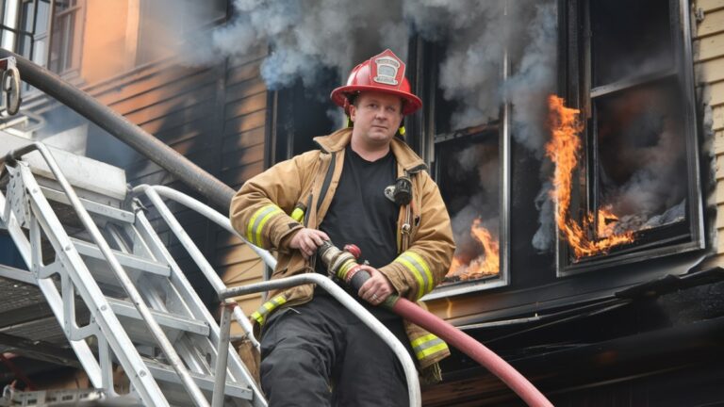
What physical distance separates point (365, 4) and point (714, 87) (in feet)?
17.9

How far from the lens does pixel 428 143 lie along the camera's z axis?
1686cm

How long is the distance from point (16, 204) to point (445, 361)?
3.81 metres

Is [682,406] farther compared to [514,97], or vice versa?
[514,97]

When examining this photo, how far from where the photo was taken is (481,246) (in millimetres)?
15734

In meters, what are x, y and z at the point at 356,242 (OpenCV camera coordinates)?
(-0.02, 0.16, 9.47)

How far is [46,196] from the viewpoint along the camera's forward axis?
12430 millimetres

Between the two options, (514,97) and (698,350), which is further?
(514,97)

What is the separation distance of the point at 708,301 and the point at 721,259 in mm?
274

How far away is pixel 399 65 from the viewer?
9805 mm

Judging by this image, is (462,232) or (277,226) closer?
(277,226)

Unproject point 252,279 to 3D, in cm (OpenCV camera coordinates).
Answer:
(-91, 63, 1873)

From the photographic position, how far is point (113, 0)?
23969mm

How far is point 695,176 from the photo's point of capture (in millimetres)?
13148

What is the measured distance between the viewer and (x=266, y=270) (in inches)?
722

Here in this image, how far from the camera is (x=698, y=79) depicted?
1348 centimetres

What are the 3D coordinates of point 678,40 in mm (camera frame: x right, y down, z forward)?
(1930, -992, 13766)

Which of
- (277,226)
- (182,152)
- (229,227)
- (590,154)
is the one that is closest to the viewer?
(277,226)

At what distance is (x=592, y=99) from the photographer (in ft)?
48.7

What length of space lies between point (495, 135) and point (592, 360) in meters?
3.04

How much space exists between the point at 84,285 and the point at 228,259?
338 inches

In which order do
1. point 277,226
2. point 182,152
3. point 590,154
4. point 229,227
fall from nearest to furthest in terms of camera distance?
point 277,226, point 229,227, point 590,154, point 182,152

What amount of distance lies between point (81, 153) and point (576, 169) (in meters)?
9.75
